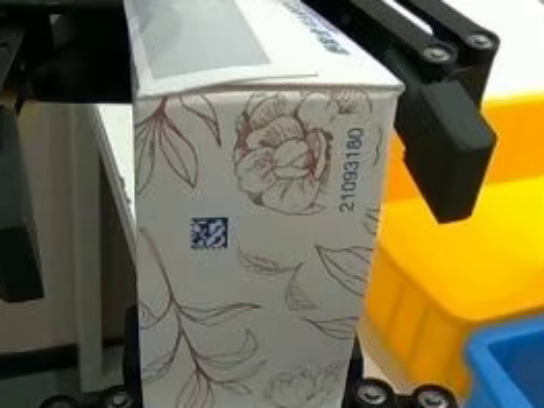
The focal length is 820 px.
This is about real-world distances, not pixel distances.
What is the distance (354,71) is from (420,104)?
4.3 centimetres

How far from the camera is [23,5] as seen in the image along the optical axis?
16.1cm

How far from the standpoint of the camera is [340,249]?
4.86 inches

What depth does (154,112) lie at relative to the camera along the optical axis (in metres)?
0.110

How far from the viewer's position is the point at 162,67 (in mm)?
118

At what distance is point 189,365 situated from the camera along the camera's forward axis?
5.10 inches

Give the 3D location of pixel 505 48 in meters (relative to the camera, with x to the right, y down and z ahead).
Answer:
(0.215, -0.143, 0.778)

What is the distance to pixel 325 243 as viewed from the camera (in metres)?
0.122

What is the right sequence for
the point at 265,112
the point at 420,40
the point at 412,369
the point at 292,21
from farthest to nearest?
the point at 412,369, the point at 420,40, the point at 292,21, the point at 265,112

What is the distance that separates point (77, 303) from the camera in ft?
3.943

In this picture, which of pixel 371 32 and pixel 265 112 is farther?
pixel 371 32

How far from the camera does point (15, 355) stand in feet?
4.054

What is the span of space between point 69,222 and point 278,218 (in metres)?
1.028

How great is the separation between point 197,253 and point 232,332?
0.050 feet

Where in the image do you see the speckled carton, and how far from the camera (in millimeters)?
[249, 251], 121 millimeters

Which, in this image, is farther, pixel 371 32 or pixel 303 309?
pixel 371 32

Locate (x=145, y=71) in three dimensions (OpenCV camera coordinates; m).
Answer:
(-0.018, -0.019, 0.118)

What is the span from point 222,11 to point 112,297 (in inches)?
44.79
